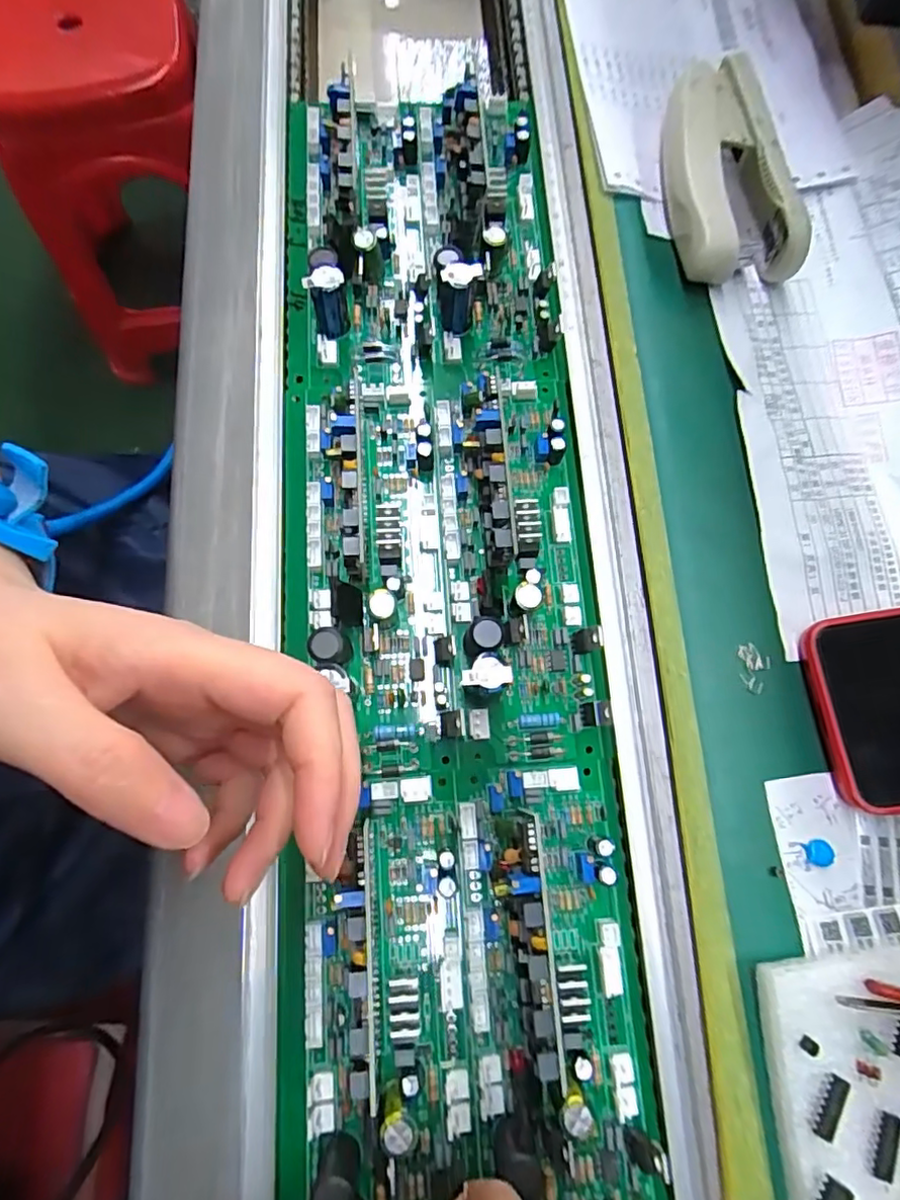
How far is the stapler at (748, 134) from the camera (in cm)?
29.1
